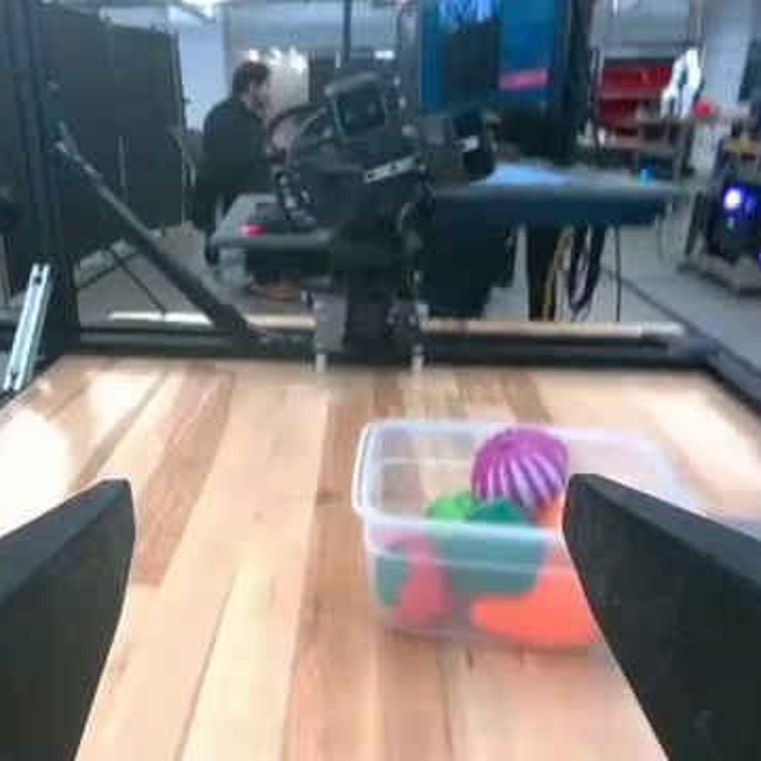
Operator: Robot, how far forward along the tool axis is the spiky purple ball from your fingertips?
Robot: 24.7 cm
Operator: how much to nudge the hand left or right for the spiky purple ball
Robot: right 12.0 cm
